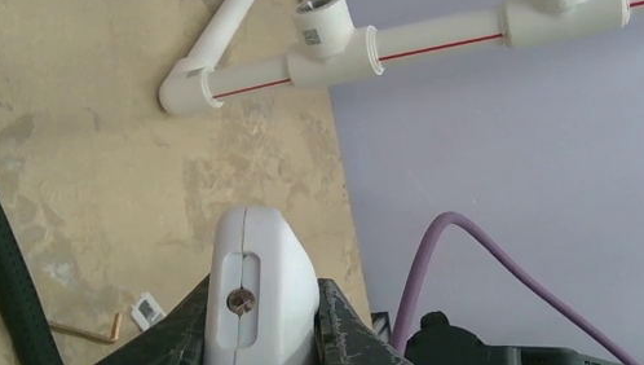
### Please report the distance between the lens and the spot at (386, 346). [millimeters] Reply in plain English.
96 mm from the camera.

### Tell me the distance from the viewpoint to the spot at (386, 89). [millimeters] Reply in plain English.
Around 850 mm.

### Depth of the spot at (219, 324) from the viewer, in millimeters? Reply in plain English.
Its depth is about 98 mm.

### how far apart the spot at (389, 127) and the spot at (592, 161)
[millimeters] Reply in plain English.
Close to 286 mm.

### Tell me the distance from the camera to the spot at (429, 168). [millimeters] Reply in plain English.
Around 842 mm.

